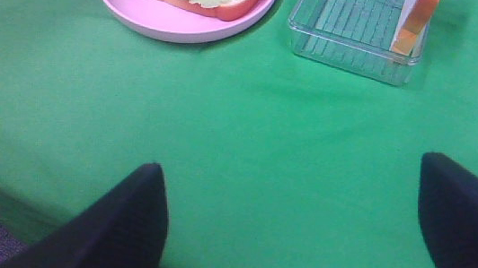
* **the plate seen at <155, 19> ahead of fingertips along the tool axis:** 0.38 meters
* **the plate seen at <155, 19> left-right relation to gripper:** Left
